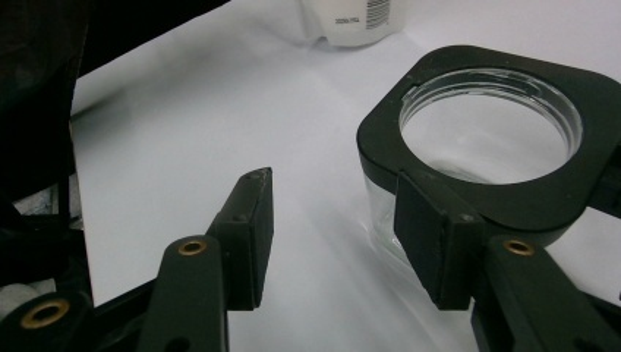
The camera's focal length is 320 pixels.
Prompt: Point (142, 104) or point (185, 269): which one is farther away from the camera?
Response: point (142, 104)

Prompt: Give me the range from the camera to point (106, 178).
Response: about 26.9 centimetres

Prompt: What's the distance from my viewpoint to point (277, 154)?
Response: about 23.6 centimetres

Prompt: Say which is more distant from the camera: point (82, 166) or point (368, 314).
Response: point (82, 166)

Prompt: What's the distance from my viewpoint to point (109, 132)?
Response: about 30.7 centimetres

Prompt: Determine the distance from point (109, 132) to point (368, 314).
Response: about 29.1 centimetres

Prompt: Can you measure point (277, 154) to point (106, 178)?
Response: about 15.4 centimetres

Prompt: Estimate how far point (142, 104) lies from point (82, 166) in the physical scene.
Response: about 8.1 centimetres

